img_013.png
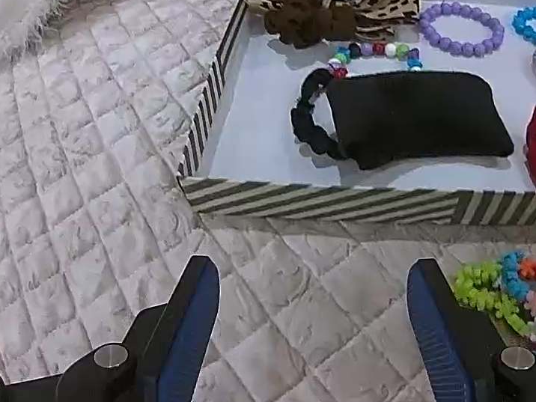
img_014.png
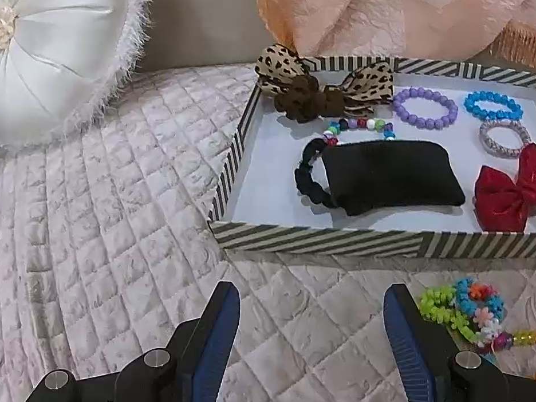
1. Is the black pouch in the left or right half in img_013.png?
right
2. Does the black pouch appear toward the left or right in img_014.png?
right
